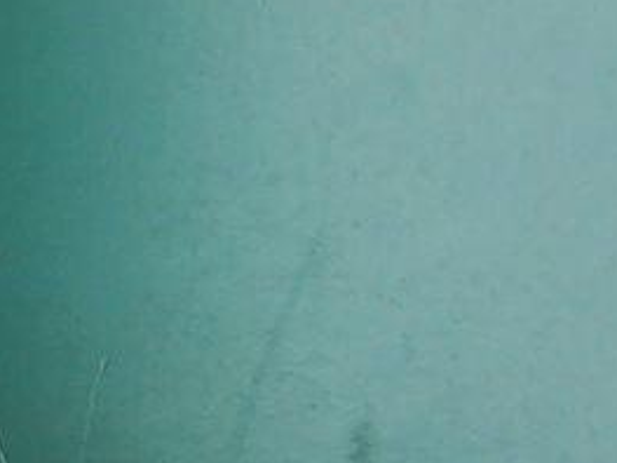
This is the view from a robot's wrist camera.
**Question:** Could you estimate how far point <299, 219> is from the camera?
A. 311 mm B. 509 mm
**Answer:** A.

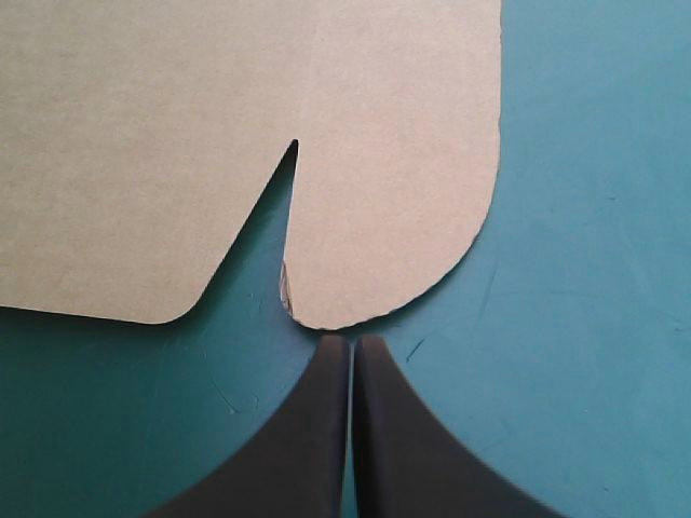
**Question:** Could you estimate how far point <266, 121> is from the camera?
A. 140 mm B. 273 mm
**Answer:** B.

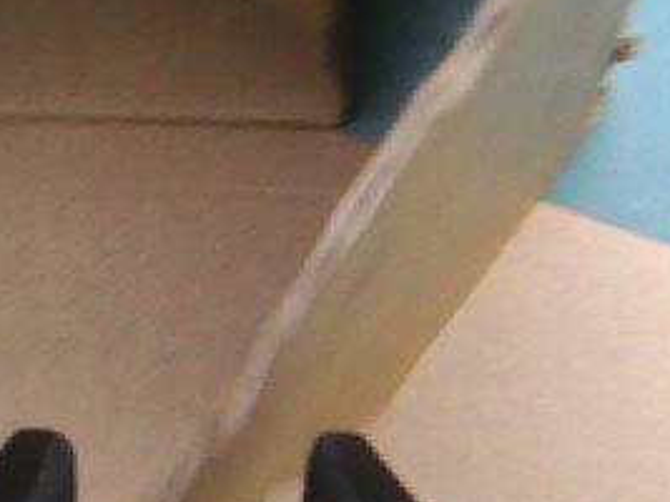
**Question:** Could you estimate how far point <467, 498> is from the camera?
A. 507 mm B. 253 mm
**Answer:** B.

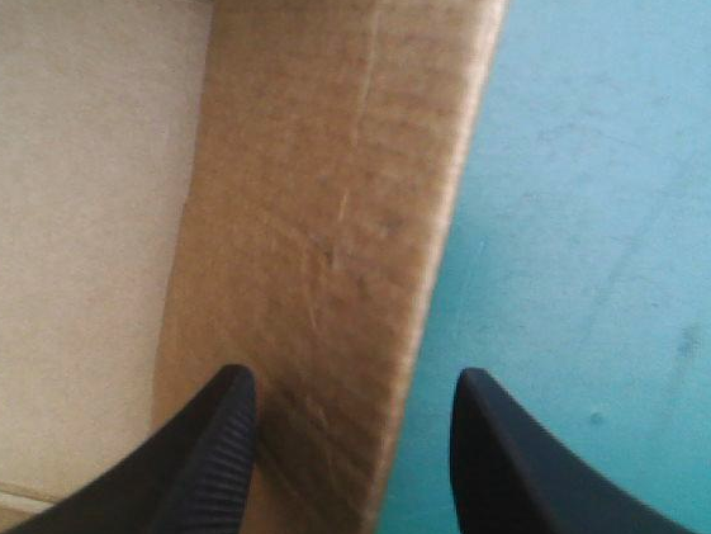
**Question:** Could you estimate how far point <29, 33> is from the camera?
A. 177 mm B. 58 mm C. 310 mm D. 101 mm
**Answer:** A.

